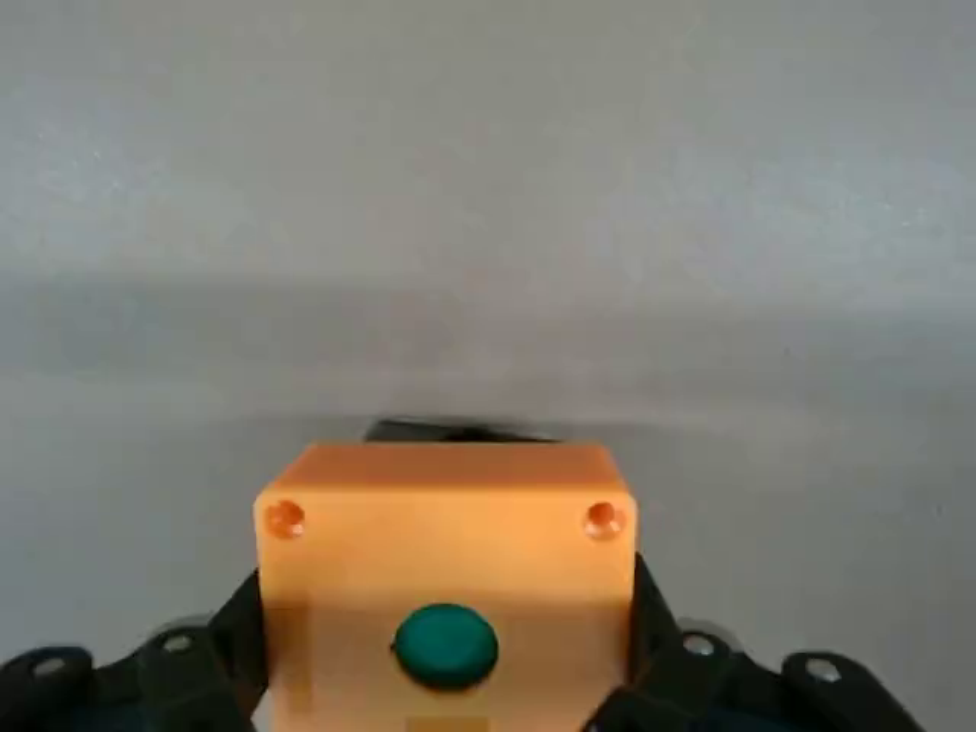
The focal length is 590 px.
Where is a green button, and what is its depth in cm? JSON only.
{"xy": [443, 644], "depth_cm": 12.0}
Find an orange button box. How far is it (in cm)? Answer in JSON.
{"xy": [446, 536], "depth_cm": 11.7}
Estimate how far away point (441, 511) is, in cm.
11.6
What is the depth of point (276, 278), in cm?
18.9
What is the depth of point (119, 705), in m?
0.094
